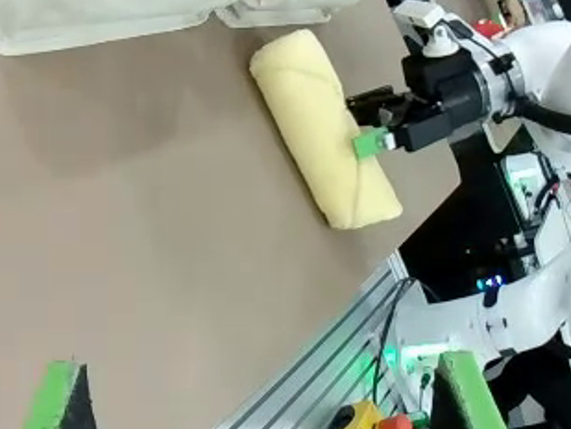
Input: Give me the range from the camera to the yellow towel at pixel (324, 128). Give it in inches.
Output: ~27.1 inches
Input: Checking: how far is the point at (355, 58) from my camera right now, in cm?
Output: ~94.7 centimetres
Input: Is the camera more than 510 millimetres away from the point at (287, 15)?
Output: Yes
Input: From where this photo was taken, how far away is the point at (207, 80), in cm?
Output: ~62.6 centimetres
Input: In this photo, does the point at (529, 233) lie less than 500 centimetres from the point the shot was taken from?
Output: Yes
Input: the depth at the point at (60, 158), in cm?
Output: ~45.0 centimetres
